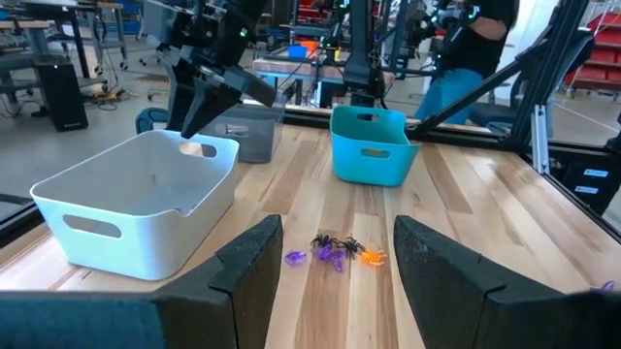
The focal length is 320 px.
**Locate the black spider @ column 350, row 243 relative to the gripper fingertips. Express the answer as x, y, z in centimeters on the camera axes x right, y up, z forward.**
(3.5, -6.0, 26.6)

